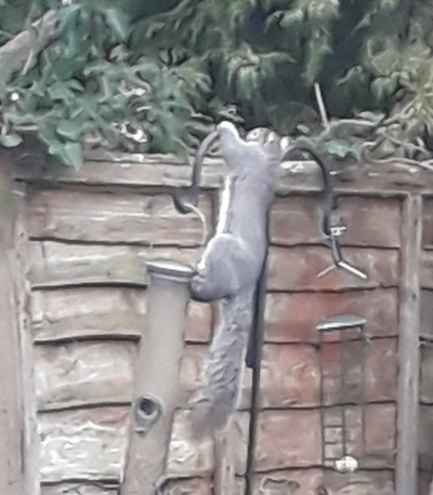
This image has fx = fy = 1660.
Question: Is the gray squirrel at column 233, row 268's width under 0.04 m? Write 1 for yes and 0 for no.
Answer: 0

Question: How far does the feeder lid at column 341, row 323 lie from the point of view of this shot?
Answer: 2.63 m.

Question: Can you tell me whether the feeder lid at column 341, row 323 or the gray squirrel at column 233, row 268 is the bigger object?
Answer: The gray squirrel.

